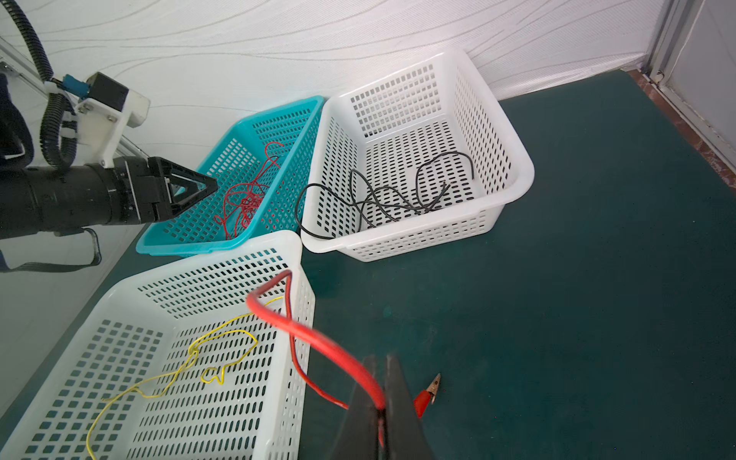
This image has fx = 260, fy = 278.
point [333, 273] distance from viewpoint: 16in.
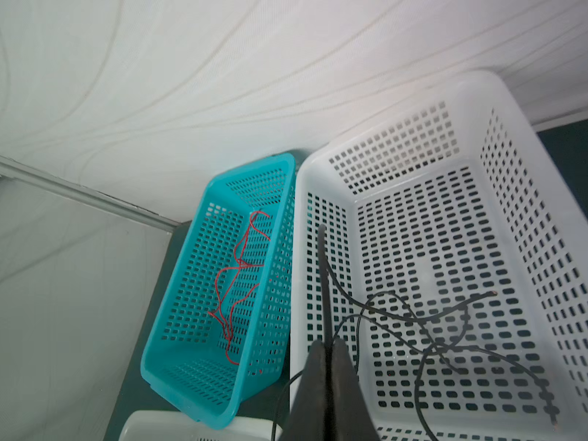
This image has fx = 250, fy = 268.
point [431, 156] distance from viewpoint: 12in.
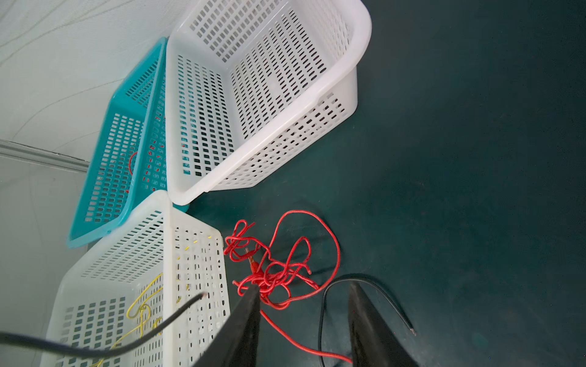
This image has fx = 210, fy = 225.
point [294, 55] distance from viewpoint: 13in.
